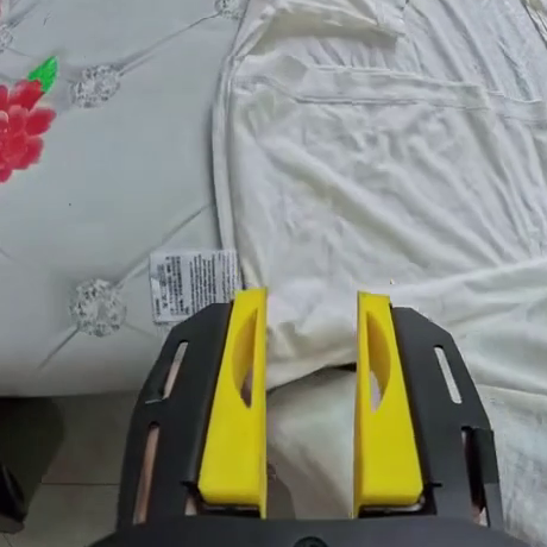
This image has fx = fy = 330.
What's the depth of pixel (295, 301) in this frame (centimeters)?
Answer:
18 centimeters, roughly.
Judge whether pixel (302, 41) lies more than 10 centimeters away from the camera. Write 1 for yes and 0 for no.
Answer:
1
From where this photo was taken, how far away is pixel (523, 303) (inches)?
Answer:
About 8 inches from the camera.
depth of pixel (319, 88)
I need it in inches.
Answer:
Its depth is about 8 inches.
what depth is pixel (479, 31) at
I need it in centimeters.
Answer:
Close to 22 centimeters.
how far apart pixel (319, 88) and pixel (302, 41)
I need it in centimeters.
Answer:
Around 4 centimeters, point to point.
